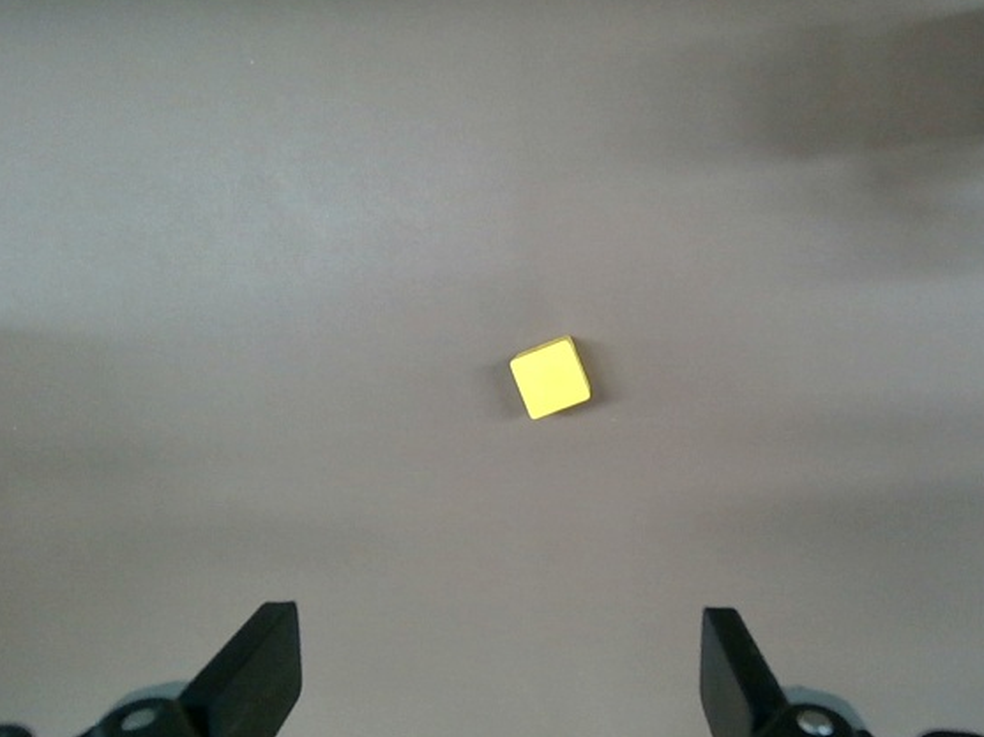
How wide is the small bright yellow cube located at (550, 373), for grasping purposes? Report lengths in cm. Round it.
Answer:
About 5 cm
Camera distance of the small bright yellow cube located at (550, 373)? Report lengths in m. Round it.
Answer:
About 0.53 m
